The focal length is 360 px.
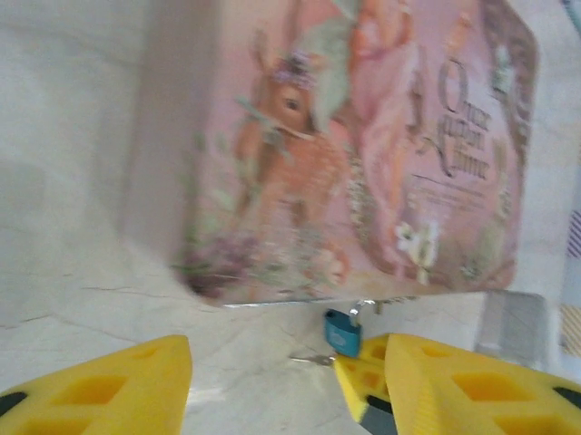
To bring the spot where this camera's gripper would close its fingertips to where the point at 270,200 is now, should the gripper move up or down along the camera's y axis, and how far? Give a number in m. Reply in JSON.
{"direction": "up", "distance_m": 0.041}

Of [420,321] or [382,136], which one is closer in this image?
[382,136]

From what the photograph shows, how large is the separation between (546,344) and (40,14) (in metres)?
0.24

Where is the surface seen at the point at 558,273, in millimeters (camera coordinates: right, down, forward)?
(459, 92, 591)

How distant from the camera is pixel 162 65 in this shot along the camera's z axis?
0.17 metres

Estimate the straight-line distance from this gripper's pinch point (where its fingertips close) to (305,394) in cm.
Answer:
17.8

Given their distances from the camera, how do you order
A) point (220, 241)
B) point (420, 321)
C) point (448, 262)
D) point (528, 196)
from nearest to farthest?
point (220, 241) < point (448, 262) < point (420, 321) < point (528, 196)

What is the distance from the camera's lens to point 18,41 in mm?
139

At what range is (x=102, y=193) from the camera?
6.34 inches

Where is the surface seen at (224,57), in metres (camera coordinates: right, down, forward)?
(-0.017, -0.046, 0.102)

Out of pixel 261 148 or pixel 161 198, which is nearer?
pixel 261 148

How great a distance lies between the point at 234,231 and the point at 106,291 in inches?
3.73

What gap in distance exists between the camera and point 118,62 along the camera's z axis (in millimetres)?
162

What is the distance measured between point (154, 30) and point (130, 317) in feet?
0.46

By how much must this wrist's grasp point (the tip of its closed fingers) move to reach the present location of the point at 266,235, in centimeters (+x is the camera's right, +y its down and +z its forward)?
(-0.7, -3.0, 2.0)

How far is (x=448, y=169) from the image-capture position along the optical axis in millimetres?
183

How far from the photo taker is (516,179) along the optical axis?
238mm

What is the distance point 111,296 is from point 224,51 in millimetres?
124

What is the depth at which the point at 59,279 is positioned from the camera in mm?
153

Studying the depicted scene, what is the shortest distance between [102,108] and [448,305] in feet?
1.16

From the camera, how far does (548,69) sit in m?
0.50

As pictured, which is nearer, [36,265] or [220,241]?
[220,241]

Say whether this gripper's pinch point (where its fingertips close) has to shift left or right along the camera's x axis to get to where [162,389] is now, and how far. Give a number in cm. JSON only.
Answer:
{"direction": "left", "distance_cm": 2.7}

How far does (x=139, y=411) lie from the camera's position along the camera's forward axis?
63mm

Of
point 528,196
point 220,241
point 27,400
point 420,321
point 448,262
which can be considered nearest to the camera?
point 27,400

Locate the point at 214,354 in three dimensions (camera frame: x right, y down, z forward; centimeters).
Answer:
(-4.0, 7.7, 20.2)

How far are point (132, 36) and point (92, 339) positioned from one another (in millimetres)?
142
